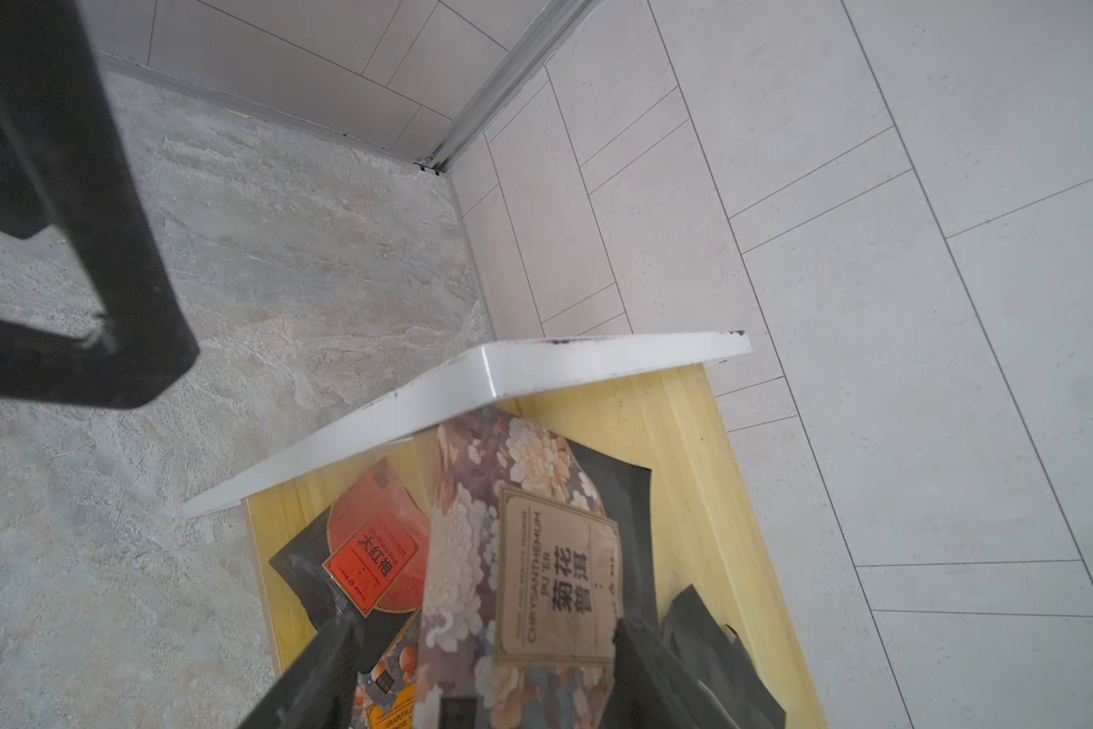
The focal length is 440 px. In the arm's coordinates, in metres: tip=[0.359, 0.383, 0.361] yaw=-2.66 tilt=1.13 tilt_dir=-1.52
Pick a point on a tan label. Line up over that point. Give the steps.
Tan label: pixel (554, 582)
Going straight down, the gripper lands at: (486, 637)
Offset right in the image: about 0.016 m
Offset up in the image: about 0.011 m
Image right, in the arm's axes = (cos(yaw), sin(yaw)) = (cos(-2.66), sin(-2.66)) = (-0.886, -0.463)
Image up, in the arm's axes = (-sin(yaw), cos(yaw)) = (0.463, -0.886)
Move = offset right * image right + offset up * image up = 0.016 * (-0.886, -0.463) + 0.011 * (0.463, -0.886) = (-0.009, -0.017) m
Target = tip + move = (0.359, 0.383) + (-0.009, -0.017) = (0.350, 0.366) m
Distance to move = sqrt((-0.009)^2 + (-0.017)^2) = 0.019 m
Lined up already (within 0.02 m)? 0.019 < 0.02, so yes
